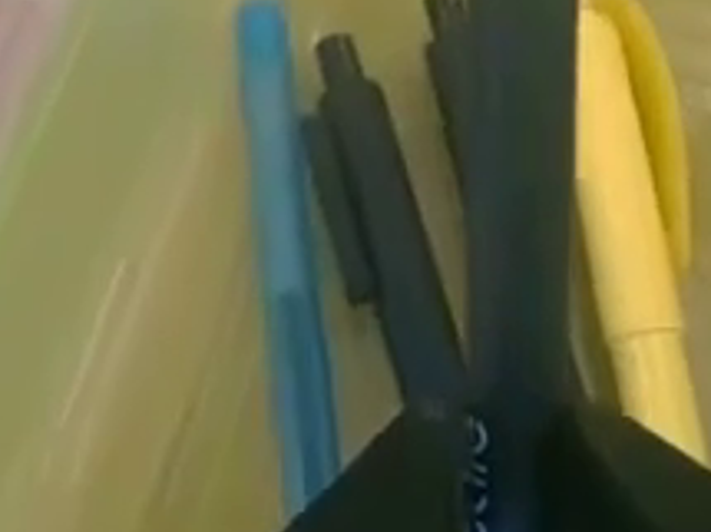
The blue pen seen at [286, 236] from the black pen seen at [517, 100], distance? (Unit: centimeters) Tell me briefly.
I get 6.0 centimetres.
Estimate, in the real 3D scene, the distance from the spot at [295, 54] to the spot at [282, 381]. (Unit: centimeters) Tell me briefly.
That's roughly 5.2 centimetres.
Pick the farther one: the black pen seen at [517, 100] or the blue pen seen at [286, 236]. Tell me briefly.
The blue pen is further.
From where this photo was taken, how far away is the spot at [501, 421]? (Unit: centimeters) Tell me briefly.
9.9 centimetres, roughly.
